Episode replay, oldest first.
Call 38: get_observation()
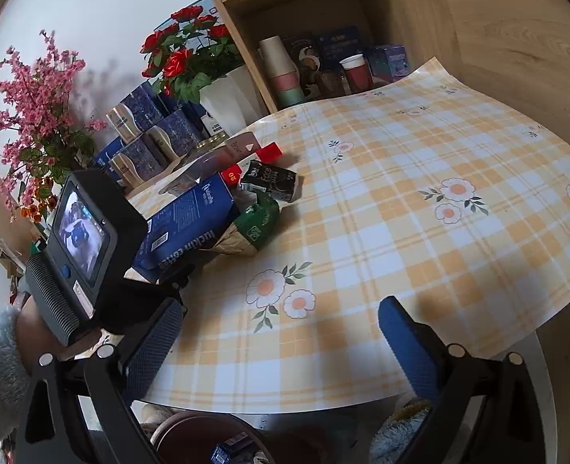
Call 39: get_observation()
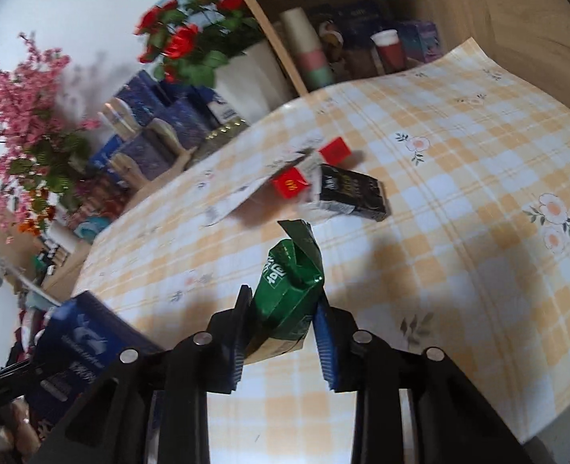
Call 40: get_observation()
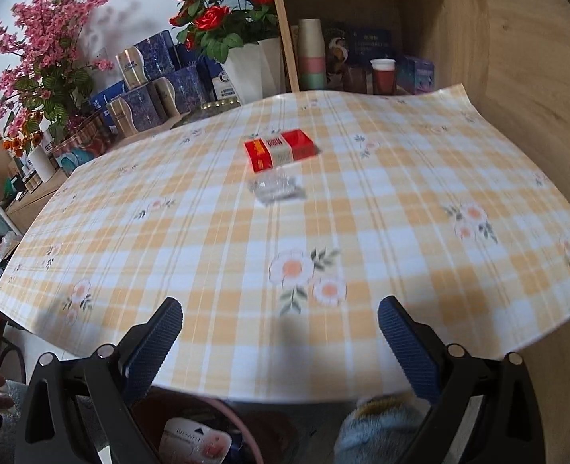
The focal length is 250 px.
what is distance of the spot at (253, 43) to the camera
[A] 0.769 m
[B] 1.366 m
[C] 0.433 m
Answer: [C]
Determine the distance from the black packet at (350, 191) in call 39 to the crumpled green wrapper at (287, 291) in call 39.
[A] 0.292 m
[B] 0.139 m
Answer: [B]
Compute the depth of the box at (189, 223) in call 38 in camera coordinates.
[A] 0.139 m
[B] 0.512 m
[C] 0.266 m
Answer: [C]
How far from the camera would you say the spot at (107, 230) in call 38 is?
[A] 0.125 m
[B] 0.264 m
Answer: [A]
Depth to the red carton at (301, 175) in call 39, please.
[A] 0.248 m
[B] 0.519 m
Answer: [A]
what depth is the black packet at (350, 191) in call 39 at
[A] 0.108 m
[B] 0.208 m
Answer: [B]
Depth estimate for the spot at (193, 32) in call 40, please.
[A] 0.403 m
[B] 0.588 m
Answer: [A]
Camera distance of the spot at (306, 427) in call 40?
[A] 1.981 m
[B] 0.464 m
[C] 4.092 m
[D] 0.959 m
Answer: [B]
